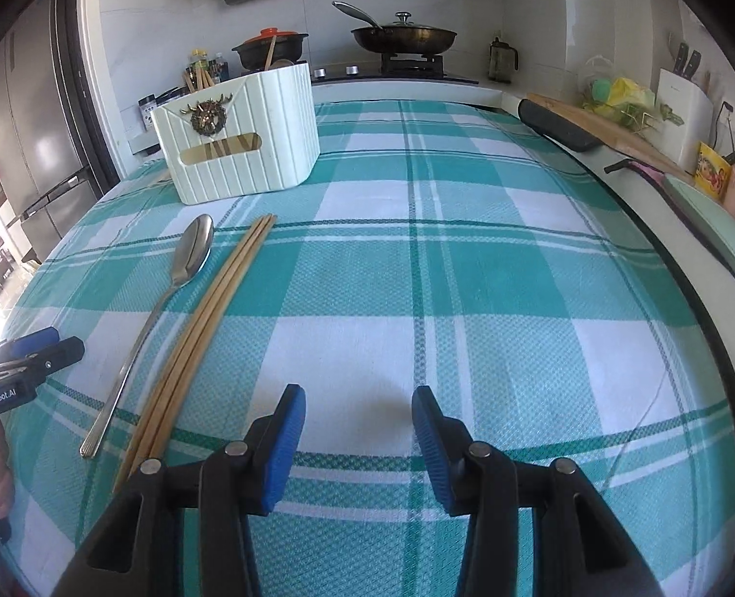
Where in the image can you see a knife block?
(677, 107)

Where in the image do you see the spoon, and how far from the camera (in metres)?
(187, 264), 0.189 metres

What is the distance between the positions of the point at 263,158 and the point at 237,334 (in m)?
0.183

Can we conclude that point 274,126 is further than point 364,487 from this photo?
Yes

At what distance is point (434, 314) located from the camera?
16.2cm

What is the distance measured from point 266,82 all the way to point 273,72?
0.037ft

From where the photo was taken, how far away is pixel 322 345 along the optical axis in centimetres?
15.1

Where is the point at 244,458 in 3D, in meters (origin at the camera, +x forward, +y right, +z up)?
(0.067, -0.033, -0.043)

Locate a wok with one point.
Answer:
(404, 35)

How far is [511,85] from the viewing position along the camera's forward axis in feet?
2.528

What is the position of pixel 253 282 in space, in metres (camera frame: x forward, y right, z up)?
(0.188, -0.075, 0.011)

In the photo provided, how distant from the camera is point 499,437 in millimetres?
112

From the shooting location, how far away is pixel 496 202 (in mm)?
245

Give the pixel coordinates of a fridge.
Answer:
(32,122)

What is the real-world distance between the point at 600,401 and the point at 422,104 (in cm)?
64.8

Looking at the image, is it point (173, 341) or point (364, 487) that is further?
point (173, 341)

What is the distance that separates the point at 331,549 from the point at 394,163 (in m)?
0.338

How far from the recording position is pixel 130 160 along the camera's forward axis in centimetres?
60.5

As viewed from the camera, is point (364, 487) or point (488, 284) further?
point (488, 284)

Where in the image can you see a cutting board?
[605, 127]

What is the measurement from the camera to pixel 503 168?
30.3 cm

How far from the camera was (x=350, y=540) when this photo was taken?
3.41 inches
